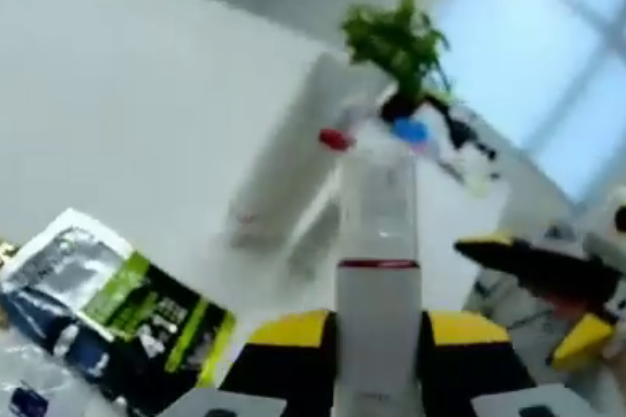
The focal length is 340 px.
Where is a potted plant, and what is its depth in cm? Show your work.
Location: (398, 41)
Edges: (374, 7), (425, 98)
Size in pixels = √((425 − 374)² + (98 − 7)²) = 104 px
True size ≈ 33.1 cm
Distance = focal length × true size / size in pixels = 340 × 33.1 / 104 = 108.2 cm
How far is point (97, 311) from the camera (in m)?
0.154
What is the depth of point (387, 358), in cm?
9.7
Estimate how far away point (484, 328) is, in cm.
9.0
